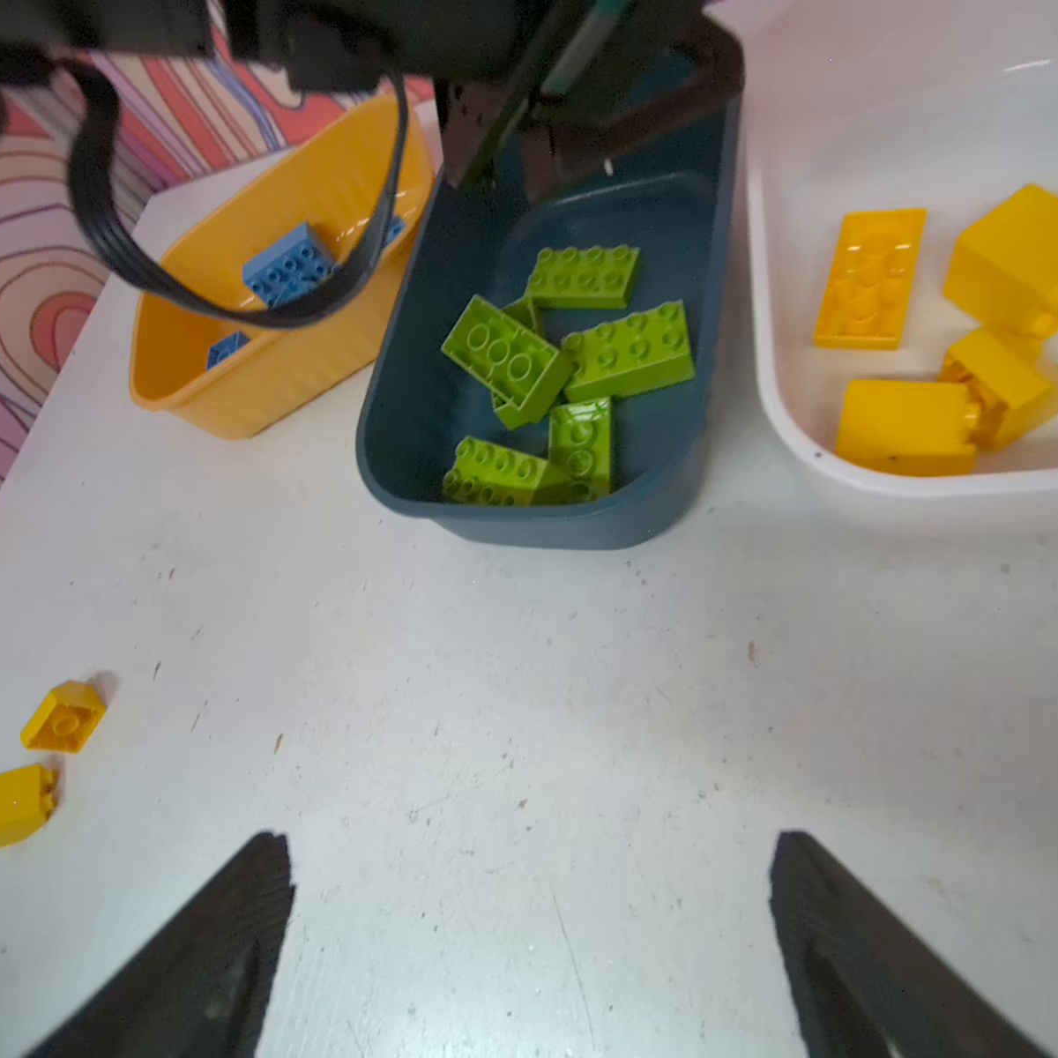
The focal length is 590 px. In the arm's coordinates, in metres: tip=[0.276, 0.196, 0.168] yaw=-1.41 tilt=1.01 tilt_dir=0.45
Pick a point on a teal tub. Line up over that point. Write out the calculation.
Teal tub: pixel (533, 522)
Going straight down, the gripper lands at: (690, 857)
Offset right in the picture ≈ -0.034 m
Offset up in the picture ≈ 0.110 m
Picture right, in the arm's axes = (cos(yaw), sin(yaw)) = (cos(-1.41), sin(-1.41)) = (0.160, -0.987)
Picture up, in the arm's axes = (-sin(yaw), cos(yaw)) = (0.987, 0.160)
Move = offset right × picture right + offset up × picture up = -0.034 × (0.160, -0.987) + 0.110 × (0.987, 0.160) = (0.103, 0.051) m
Goal = tip + move = (0.276, 0.196) + (0.103, 0.051) = (0.379, 0.247) m
Distance to move = √(0.103² + 0.051²) = 0.115 m
Already lined up (within 0.02 m)? 0.115 ≥ 0.02, so no
